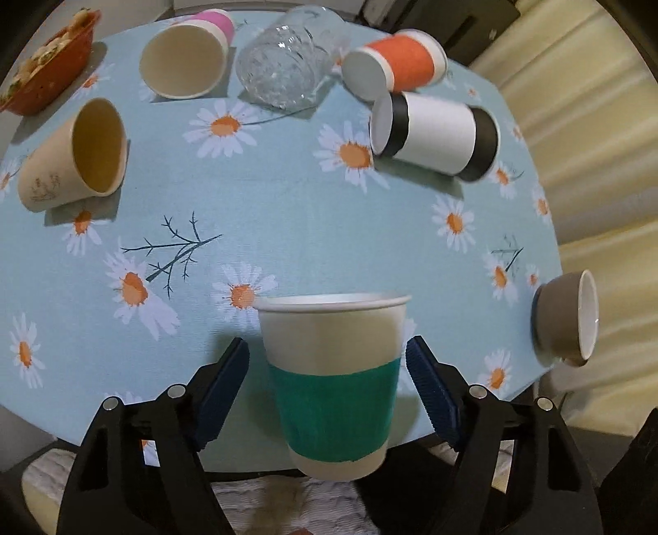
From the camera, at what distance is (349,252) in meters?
0.170

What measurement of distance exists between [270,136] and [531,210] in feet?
1.076

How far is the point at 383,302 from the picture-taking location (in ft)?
0.300

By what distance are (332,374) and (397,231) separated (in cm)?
12.7

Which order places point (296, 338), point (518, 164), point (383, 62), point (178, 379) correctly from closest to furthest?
point (296, 338) → point (178, 379) → point (383, 62) → point (518, 164)

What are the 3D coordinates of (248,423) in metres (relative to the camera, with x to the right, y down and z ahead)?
(-0.051, 0.092, 0.134)

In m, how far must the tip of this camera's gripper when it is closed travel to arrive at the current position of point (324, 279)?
0.045

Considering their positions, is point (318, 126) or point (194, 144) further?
point (318, 126)

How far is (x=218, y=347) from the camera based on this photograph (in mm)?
137

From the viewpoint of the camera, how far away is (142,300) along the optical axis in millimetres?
127

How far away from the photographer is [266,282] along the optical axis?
0.152 m

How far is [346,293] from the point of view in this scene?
0.542 ft

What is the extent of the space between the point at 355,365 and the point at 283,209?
113 mm

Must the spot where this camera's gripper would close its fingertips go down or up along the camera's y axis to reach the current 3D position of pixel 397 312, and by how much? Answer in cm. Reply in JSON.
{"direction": "up", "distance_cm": 2.0}

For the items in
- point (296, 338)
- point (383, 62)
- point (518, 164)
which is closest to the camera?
point (296, 338)

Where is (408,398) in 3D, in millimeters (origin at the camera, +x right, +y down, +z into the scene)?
(58, 91, 165)

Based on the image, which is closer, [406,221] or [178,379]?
[178,379]

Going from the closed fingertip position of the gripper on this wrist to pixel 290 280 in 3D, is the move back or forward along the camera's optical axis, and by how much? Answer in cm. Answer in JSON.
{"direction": "forward", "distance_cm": 2.6}

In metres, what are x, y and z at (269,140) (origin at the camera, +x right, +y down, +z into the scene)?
(-0.045, -0.101, 0.167)

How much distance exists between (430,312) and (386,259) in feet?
0.176

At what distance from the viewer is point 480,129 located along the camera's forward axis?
0.472 feet

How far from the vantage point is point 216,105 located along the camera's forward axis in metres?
0.159

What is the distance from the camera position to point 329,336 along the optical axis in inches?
3.45

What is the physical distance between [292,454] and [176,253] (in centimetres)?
13.4

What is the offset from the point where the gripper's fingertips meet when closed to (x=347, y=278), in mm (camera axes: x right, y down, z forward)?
(12, -33, 36)

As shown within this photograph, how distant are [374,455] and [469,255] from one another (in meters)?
0.179

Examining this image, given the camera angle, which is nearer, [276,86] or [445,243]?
[276,86]
